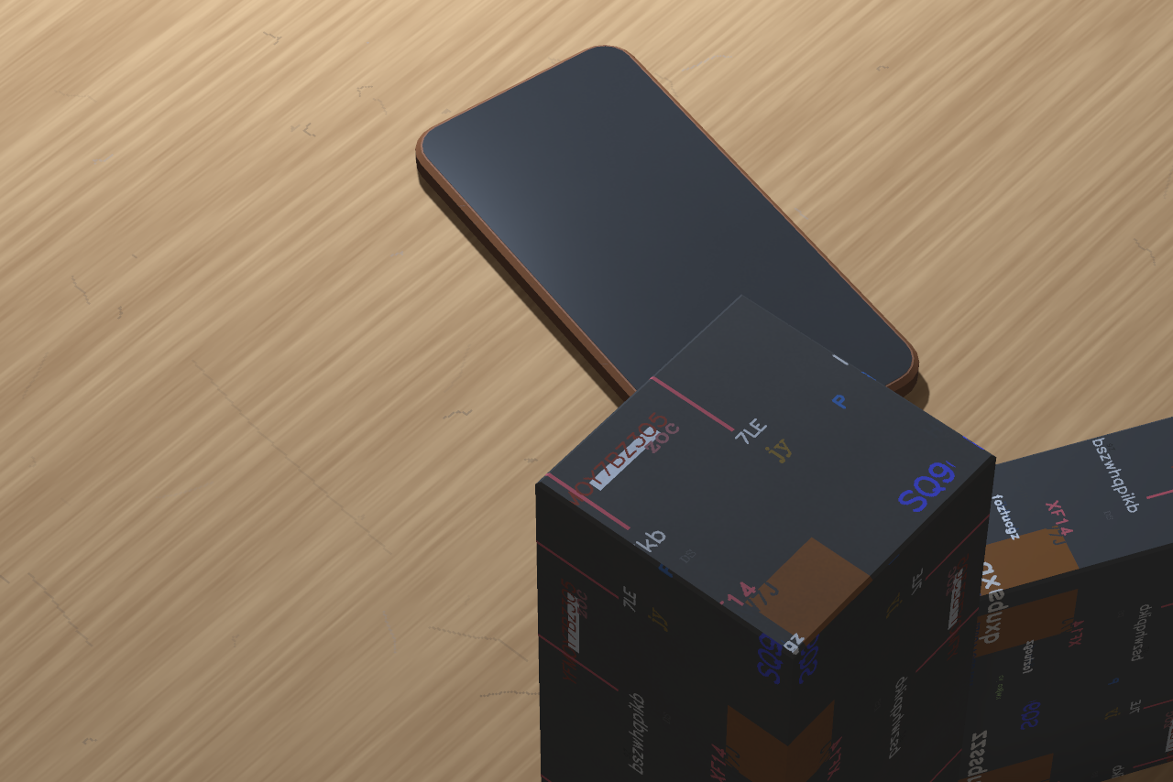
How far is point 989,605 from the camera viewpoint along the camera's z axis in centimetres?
98.2

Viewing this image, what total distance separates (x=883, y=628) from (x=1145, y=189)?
34.0cm

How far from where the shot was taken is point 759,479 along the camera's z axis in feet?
2.854

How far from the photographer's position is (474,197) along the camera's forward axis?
1.172 metres

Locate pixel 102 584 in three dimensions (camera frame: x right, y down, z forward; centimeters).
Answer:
(-12.5, 5.0, 110.0)

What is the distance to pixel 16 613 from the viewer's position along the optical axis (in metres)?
1.094

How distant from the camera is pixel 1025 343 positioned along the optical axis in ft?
3.772

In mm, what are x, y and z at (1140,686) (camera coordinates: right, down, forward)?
(134, 72, 1031)

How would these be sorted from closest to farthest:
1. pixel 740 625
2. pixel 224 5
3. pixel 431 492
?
pixel 740 625, pixel 431 492, pixel 224 5

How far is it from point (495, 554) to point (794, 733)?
0.821ft

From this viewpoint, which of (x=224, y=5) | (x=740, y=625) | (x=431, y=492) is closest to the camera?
(x=740, y=625)

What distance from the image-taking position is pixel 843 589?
0.853 meters

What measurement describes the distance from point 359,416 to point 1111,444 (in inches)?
8.85

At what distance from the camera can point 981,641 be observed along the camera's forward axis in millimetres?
992

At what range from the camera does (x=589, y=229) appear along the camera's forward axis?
116.5 centimetres

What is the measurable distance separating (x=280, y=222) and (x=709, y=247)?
0.120 m

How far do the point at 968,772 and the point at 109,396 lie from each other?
10.25 inches

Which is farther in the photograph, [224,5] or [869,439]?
[224,5]

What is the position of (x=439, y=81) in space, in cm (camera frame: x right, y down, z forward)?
(-4.2, -8.8, 121.1)

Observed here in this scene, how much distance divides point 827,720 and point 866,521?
44mm

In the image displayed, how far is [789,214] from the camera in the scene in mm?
1179
